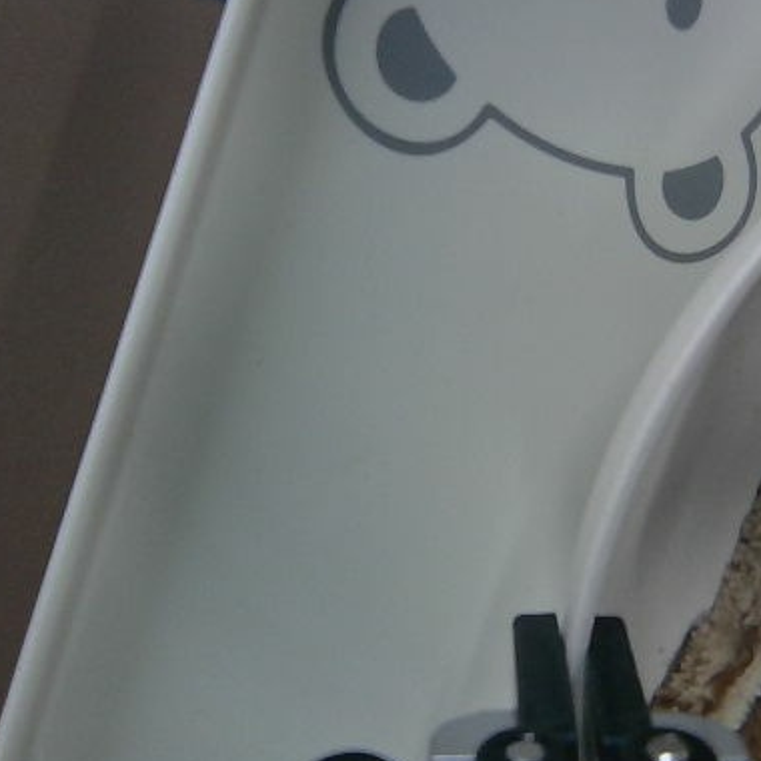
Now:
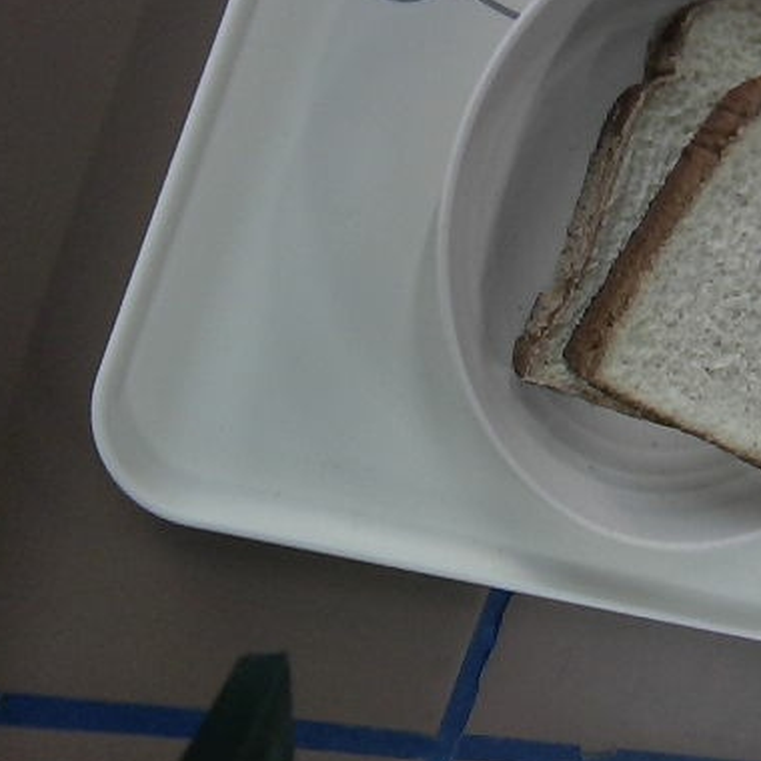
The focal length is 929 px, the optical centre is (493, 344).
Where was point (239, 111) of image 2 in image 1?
[188, 331]
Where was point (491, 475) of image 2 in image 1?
out of view
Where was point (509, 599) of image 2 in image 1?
out of view
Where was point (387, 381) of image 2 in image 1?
[410, 665]
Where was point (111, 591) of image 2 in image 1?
out of view
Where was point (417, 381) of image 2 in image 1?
[450, 657]
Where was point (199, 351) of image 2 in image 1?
[141, 674]
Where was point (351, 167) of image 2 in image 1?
[354, 387]
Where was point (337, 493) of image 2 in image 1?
out of view
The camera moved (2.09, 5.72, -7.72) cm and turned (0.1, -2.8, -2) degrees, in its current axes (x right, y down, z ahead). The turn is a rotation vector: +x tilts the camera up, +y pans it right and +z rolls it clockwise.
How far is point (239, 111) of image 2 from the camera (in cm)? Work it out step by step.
Match in image 1: (188, 331)
Lens distortion: small
Without the rotation = (188, 331) rotated by (-0.1, 2.8, 2) degrees = (238, 323)
Shift in y = 323 − 111 = 212 px
Pixels from centre = 323 − 344 = -21 px
Depth = (focal length × move down − pixels from centre × move ahead) / shift = (929 × 5.72 − (-21) × (-7.72)) / 212 = (5313.88 − 162.12) / 212 = 5151.76 / 212 = 24.3 cm
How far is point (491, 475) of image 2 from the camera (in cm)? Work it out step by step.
Match in image 1: out of view, so can't triangulate
Estimated depth ≈ 29.6 cm
